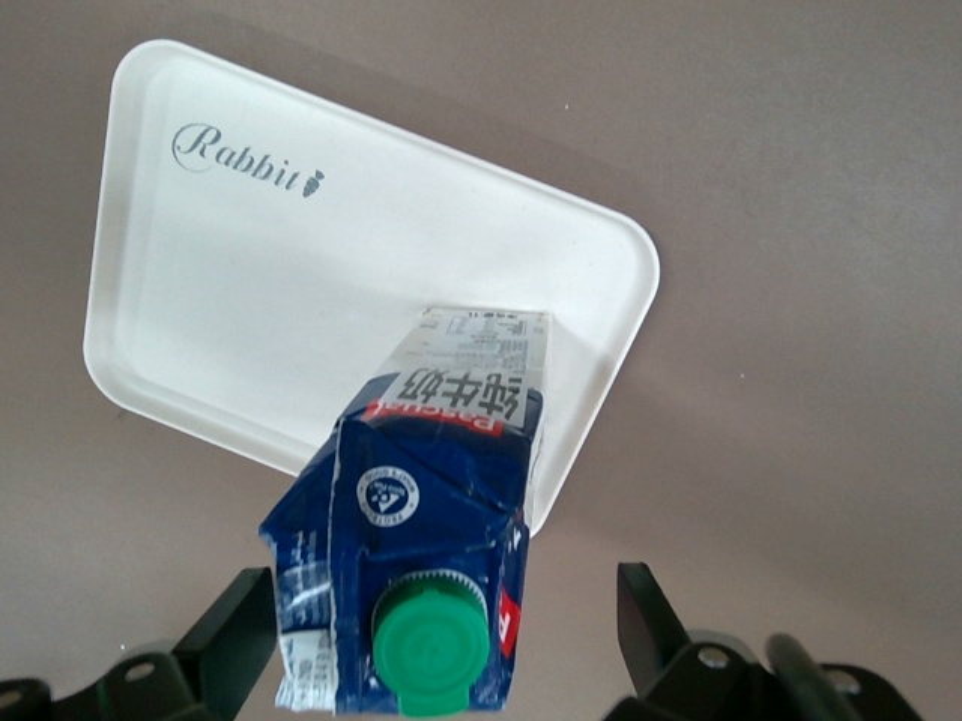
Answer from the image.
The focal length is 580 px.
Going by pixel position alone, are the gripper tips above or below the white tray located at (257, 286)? below
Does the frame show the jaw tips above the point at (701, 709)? yes
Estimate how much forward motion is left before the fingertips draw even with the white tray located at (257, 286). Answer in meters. 0.187 meters
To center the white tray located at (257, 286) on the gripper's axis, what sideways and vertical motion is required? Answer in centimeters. 12.0 centimeters to the left, then 8.4 centimeters up
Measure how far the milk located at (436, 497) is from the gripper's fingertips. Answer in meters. 0.023 meters
